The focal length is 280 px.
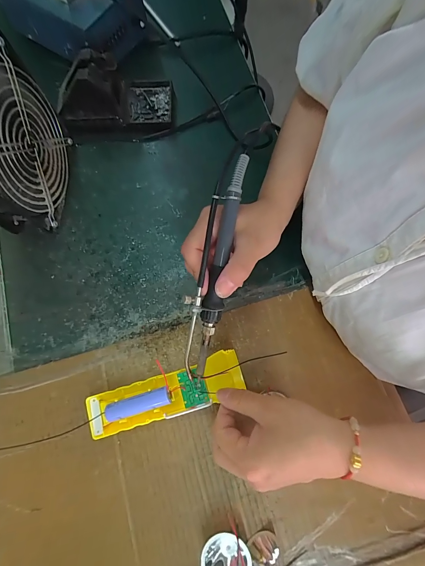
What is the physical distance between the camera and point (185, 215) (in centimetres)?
36.1

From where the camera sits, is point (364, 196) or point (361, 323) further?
point (361, 323)

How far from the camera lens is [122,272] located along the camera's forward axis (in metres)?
0.340

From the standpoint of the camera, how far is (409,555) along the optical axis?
23.5cm

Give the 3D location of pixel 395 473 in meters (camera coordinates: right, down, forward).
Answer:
(0.131, 0.136, 0.189)

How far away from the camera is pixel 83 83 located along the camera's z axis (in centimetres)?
31.7

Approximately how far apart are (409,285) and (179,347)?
224 mm

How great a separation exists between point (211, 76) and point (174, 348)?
1.417ft

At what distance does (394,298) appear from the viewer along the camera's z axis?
0.211 m

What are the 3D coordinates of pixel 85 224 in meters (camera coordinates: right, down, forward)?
(-0.158, -0.073, 0.351)

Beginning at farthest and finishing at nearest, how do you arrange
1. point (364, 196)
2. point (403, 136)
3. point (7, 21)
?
point (7, 21) → point (364, 196) → point (403, 136)

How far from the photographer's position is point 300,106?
0.963 feet

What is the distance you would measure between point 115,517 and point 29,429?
0.122 m

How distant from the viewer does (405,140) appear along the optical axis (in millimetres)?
182

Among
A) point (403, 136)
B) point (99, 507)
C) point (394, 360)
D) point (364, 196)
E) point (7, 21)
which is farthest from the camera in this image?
point (7, 21)

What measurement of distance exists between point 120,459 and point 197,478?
0.266 feet

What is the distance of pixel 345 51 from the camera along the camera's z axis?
22.5cm

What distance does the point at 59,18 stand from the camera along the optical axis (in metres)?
0.305

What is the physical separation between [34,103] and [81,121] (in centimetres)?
8.6

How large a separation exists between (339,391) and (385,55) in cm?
28.6

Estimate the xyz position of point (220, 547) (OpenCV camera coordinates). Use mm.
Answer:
(8, 251, 254)

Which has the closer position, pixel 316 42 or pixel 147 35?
pixel 316 42
